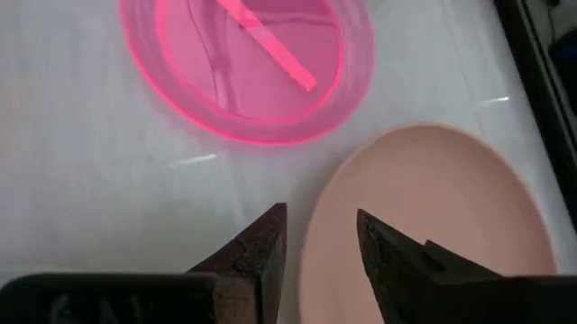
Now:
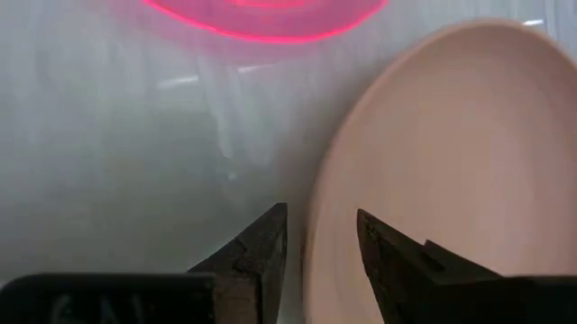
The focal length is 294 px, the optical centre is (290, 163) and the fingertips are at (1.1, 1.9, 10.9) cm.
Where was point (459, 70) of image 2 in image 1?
[406, 153]
